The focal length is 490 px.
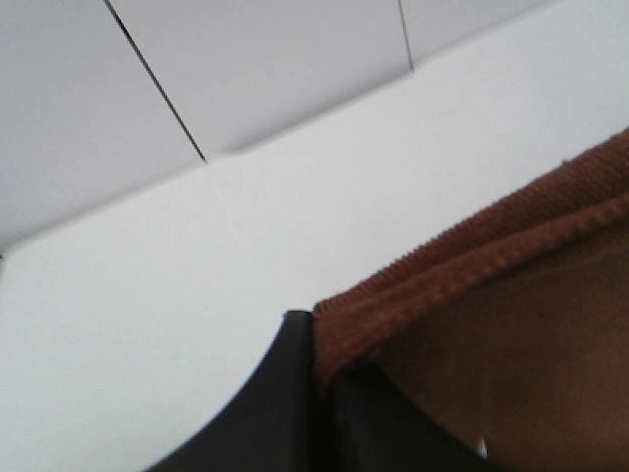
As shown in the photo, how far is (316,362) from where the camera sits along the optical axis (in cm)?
9.4

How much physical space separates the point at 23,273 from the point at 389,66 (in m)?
0.682

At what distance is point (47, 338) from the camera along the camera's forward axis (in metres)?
0.682

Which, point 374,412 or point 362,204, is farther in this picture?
point 362,204

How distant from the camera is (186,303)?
641mm

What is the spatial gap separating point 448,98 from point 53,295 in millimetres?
662

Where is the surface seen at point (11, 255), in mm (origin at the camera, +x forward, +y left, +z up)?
(850, 517, -33)

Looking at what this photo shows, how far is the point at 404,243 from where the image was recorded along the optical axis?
1.940 feet

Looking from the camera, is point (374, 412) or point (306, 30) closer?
point (374, 412)

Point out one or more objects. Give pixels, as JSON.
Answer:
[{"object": "towel", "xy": [474, 288]}]

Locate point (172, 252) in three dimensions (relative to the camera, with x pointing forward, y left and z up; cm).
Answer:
(71.8, 20.6, -2.4)

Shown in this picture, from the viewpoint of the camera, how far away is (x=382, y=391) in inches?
3.24

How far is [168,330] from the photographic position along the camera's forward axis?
62.0 centimetres

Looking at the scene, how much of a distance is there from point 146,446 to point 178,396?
0.056m

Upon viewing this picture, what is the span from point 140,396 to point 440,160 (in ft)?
1.554

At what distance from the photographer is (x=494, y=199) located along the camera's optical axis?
591 mm

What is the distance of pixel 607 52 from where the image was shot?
70.0 cm

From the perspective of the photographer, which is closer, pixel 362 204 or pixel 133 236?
pixel 362 204
